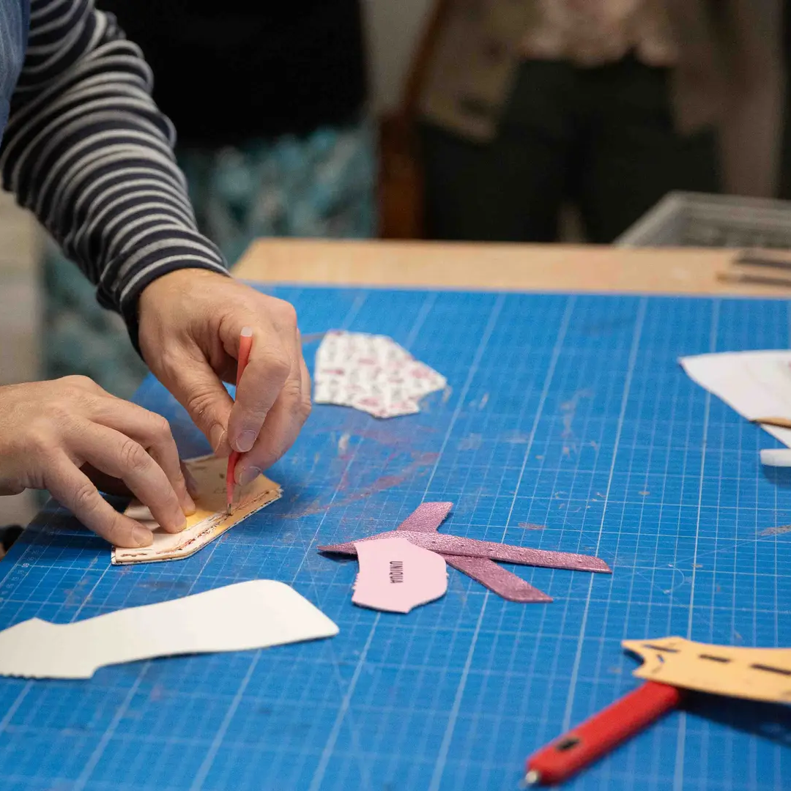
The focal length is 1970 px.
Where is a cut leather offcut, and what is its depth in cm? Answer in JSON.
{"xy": [159, 630], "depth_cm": 99.5}
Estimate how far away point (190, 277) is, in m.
1.20
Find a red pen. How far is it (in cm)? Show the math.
Location: (238, 373)
Endpoints: (227, 515), (246, 327)
Size in the image = √((246 - 227)² + (515 - 327)²) = 189 px
Physical size ≈ 10.9 cm
Depth = focal length · physical size / size in the image = 1970 · 10.9 / 189 = 113.6 cm
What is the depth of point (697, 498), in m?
1.12
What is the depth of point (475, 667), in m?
0.95
